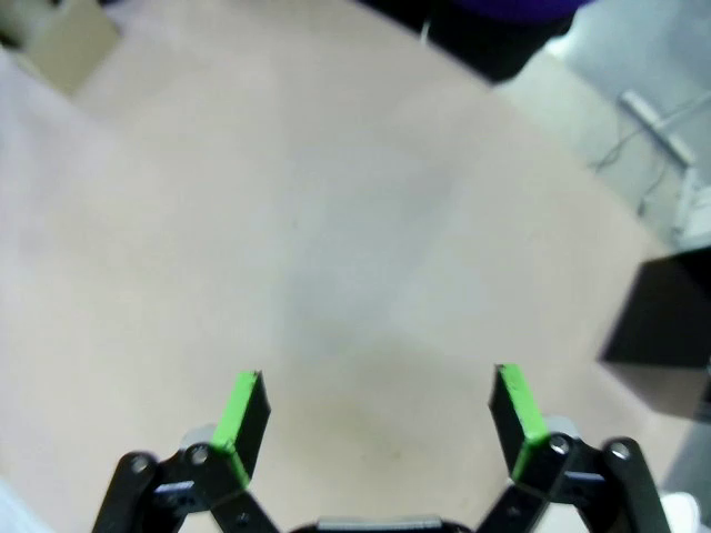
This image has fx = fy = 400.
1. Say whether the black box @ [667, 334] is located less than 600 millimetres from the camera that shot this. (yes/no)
yes
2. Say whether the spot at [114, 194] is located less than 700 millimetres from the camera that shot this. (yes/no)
yes
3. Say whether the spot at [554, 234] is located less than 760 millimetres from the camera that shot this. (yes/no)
yes
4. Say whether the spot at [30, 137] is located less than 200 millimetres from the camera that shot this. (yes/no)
no
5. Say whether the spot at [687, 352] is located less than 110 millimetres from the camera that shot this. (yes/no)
no
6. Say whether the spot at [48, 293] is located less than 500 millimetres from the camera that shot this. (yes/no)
yes
